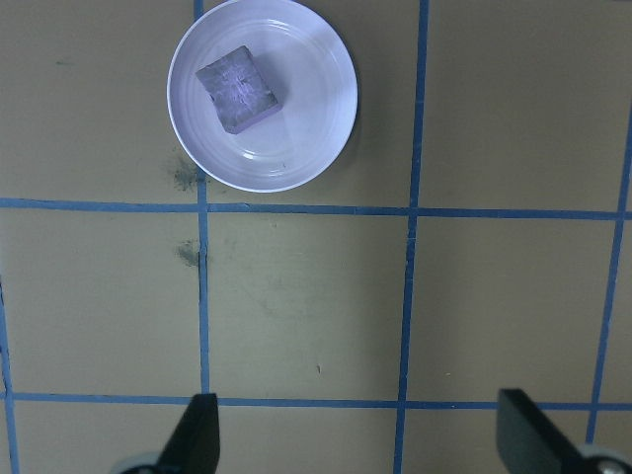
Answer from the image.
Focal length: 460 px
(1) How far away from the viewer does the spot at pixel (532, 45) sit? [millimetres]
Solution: 497 mm
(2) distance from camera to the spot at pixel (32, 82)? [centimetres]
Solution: 50.0 cm
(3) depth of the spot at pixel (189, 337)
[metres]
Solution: 0.547 m
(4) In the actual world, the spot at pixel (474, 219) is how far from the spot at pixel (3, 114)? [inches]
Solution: 21.4 in
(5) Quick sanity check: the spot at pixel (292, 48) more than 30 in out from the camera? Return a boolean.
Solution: False
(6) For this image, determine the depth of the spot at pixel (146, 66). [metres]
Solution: 0.498 m
